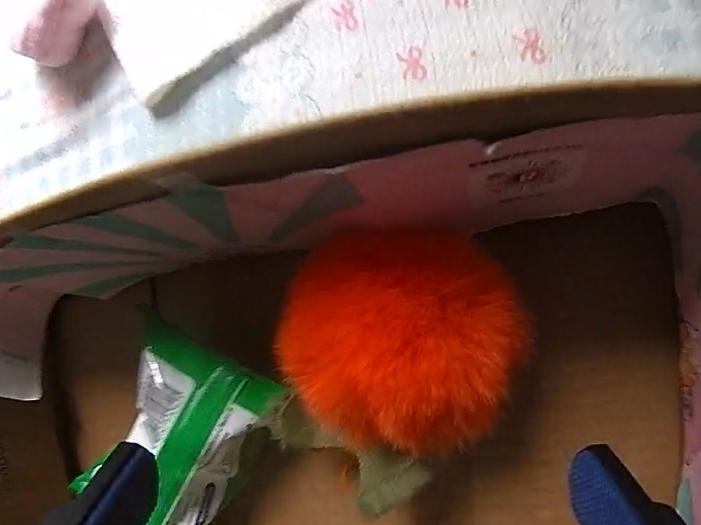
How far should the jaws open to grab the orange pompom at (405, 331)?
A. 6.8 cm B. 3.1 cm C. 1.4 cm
A. 6.8 cm
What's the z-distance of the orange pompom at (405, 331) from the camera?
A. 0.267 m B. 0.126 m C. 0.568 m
B. 0.126 m
